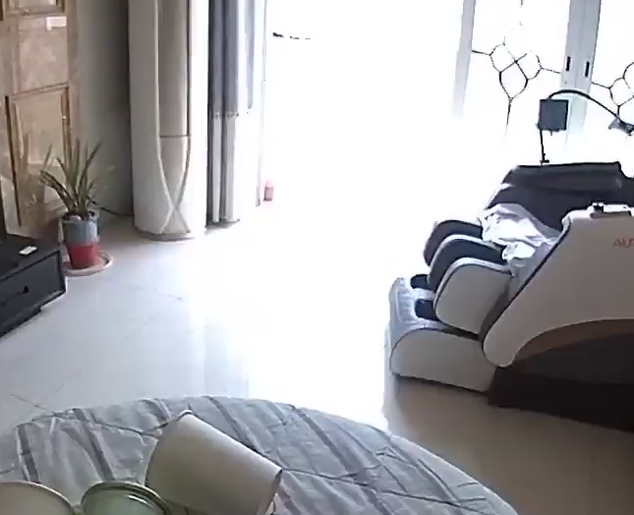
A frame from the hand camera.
**the point at (464, 237) further than 2.8 m from cam**
no

**the point at (219, 191) further than 2 m from cam**
yes

**the point at (313, 249) further than 1.6 m from cam**
yes

**the point at (571, 424) further than 0.9 m from cam**
yes

**the point at (581, 104) further than 5 m from cam**
no

**the point at (335, 294) further than 1.2 m from cam**
yes

**How far does the camera sit from the point at (225, 263)? I need it in meters. Roughly is fine.**
Relative to the camera, the point at (225, 263) sits at a depth of 2.6 m.

